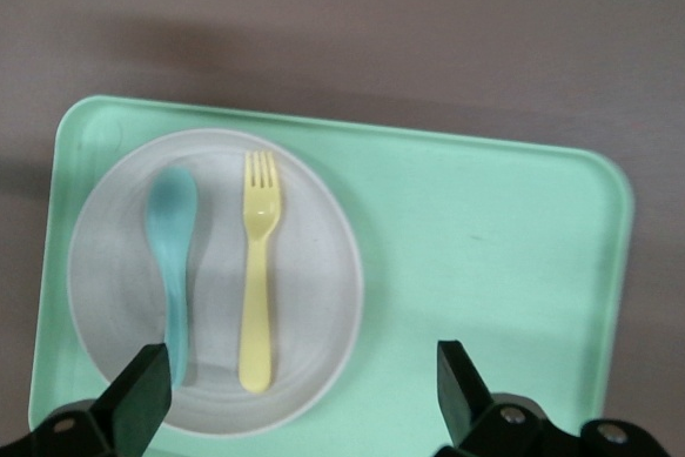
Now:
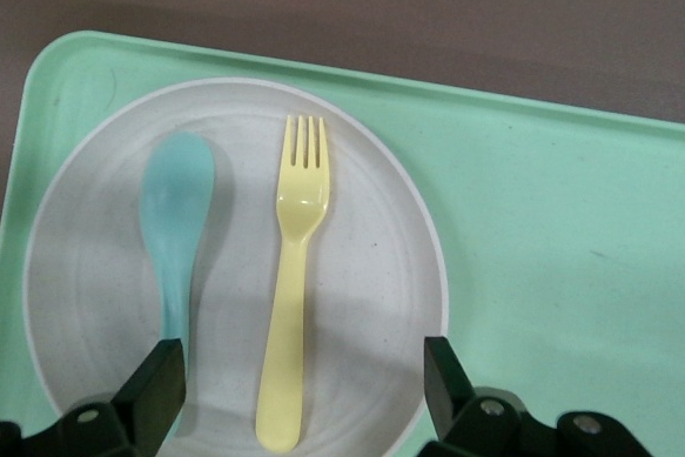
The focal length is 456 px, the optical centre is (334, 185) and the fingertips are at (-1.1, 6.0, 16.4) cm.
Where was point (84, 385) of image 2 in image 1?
[114, 353]
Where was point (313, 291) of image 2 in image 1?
[273, 276]
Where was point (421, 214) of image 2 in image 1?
[341, 217]
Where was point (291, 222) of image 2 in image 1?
[254, 227]
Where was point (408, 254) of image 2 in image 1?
[338, 245]
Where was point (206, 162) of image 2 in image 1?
[190, 188]
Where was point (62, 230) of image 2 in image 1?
[91, 243]
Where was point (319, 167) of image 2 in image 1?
[271, 187]
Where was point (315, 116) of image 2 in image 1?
[265, 151]
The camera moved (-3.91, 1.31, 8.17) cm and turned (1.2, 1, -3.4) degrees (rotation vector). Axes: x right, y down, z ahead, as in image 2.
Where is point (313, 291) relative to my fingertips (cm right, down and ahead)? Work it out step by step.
Same point in image 1: (273, 276)
Lens distortion: small
With the camera's turn undone = (273, 276) rotated by (-1.2, -1, 3.4) degrees = (259, 282)
Shift in x = 259 - 313 = -54 px
Pixels from centre = 259 - 334 = -75 px
Depth = (focal length * move right - pixels from centre * move ahead) / shift = (456 * (-3.91) - (-75) * 8.17) / (-54) = (-1782.96 - (-612.75)) / (-54) = -1170.21 / (-54) = 21.7 cm
Right of the camera = (x - centre x) * depth / focal length = (313 - 334) * 21.7 / 456 = -1.0 cm
Down from the camera = (y - centre y) * depth / focal length = (291 - 185) * 21.7 / 456 = 5.0 cm
Offset = (right, down, depth) - fingertips = (-1.0, 5.0, 21.7) - (-1.1, 6.0, 16.4) = (0.1, -1.0, 5.3) cm
Would closing now pinch that exact spot? no
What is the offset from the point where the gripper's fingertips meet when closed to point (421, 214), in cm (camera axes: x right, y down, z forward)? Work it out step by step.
Same point in image 1: (341, 217)
Lens distortion: small
With the camera's turn undone = (341, 217) rotated by (-1.2, -1, 3.4) degrees = (331, 227)
Shift in x = 331 - 421 = -90 px
Pixels from centre = 331 - 334 = -3 px
Depth = (focal length * move right - pixels from centre * move ahead) / shift = (456 * (-3.91) - (-3) * 8.17) / (-90) = (-1782.96 - (-24.51)) / (-90) = -1758.45 / (-90) = 19.5 cm
Right of the camera = (x - centre x) * depth / focal length = (421 - 334) * 19.5 / 456 = 3.7 cm
Down from the camera = (y - centre y) * depth / focal length = (214 - 185) * 19.5 / 456 = 1.2 cm
Offset = (right, down, depth) - fingertips = (3.7, 1.2, 19.5) - (-1.1, 6.0, 16.4) = (4.8, -4.8, 3.1) cm
Would closing now pinch that exact spot? no
